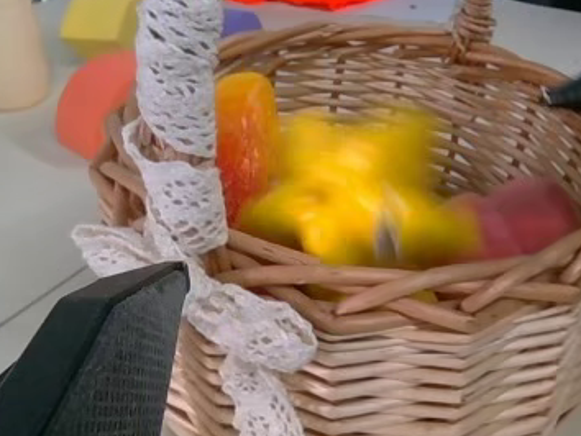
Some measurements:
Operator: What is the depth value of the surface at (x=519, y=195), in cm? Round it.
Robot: 25cm.
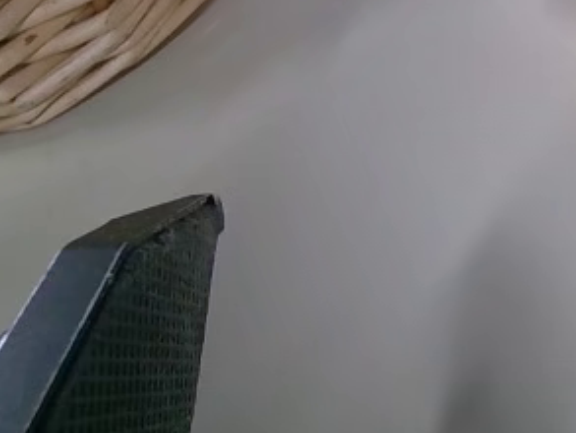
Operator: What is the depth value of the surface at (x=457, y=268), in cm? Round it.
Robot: 16cm.
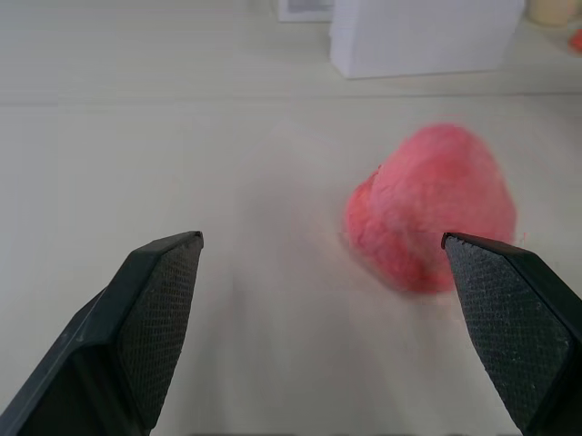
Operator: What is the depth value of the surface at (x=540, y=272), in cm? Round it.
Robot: 7cm.
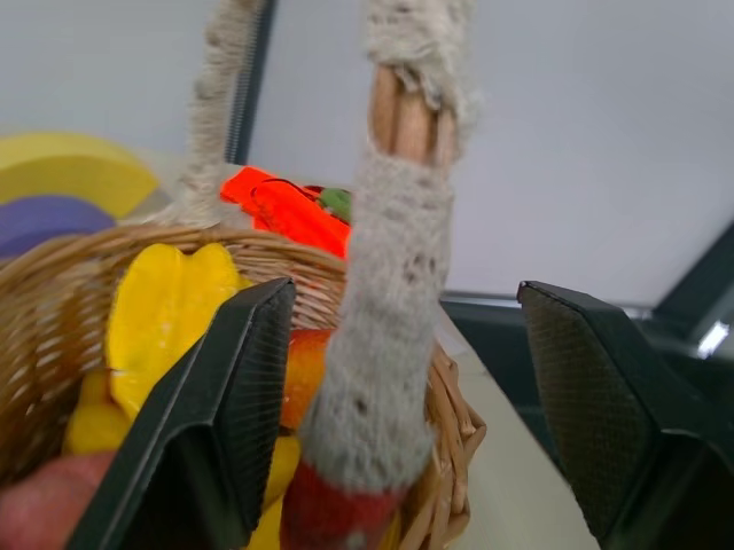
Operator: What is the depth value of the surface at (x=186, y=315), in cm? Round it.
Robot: 18cm.
